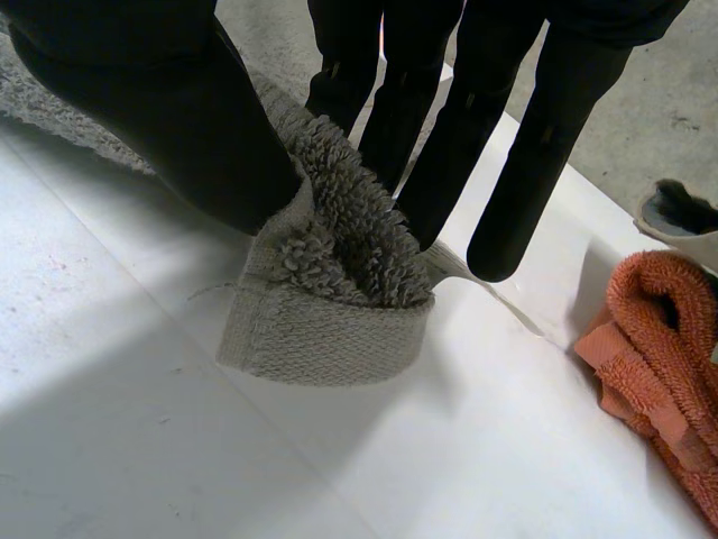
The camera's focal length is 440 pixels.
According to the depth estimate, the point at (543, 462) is 17.7 centimetres from the camera.
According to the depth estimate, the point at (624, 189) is 53.7 centimetres from the camera.
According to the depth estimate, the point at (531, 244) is 31.2 centimetres from the camera.
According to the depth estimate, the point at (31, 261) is 12.9 centimetres from the camera.
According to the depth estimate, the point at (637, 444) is 21.7 centimetres from the camera.
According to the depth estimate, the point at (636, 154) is 51.8 centimetres from the camera.
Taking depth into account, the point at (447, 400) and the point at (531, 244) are 17.8 centimetres apart.
